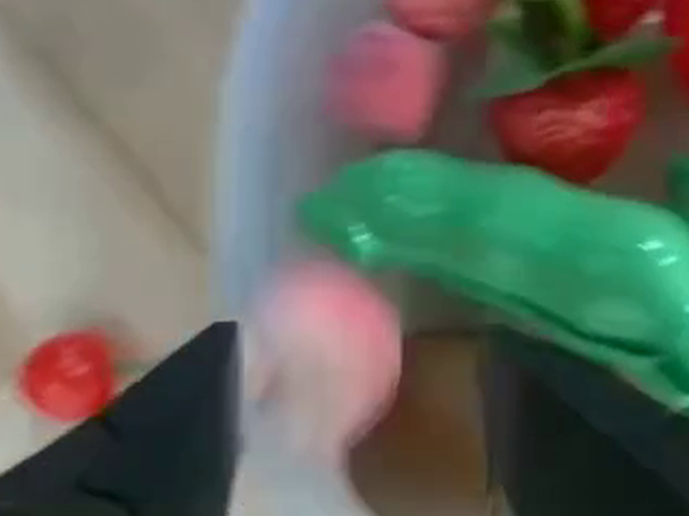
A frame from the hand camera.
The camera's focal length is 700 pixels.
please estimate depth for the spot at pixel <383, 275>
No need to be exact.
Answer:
Close to 15 centimetres.
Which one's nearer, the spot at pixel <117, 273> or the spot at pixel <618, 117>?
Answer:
That would be the spot at pixel <618, 117>.
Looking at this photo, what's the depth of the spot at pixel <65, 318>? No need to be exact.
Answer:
20 centimetres.
